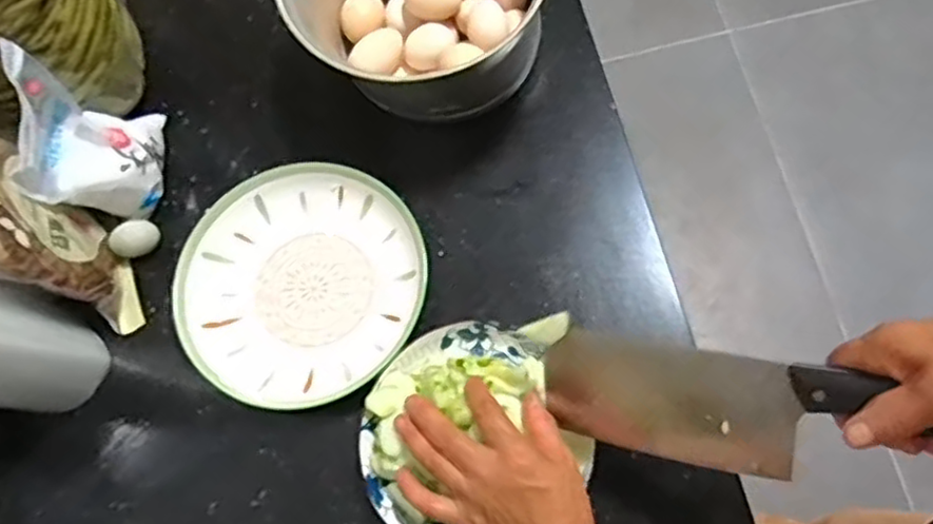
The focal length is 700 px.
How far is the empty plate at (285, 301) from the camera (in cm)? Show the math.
Endpoints: (172, 286), (428, 286)
Physical size ≈ 21.3 cm
Size in the image = 428 - 172 = 256 px
Depth = focal length · physical size / size in the image = 700 · 21.3 / 256 = 58.2 cm
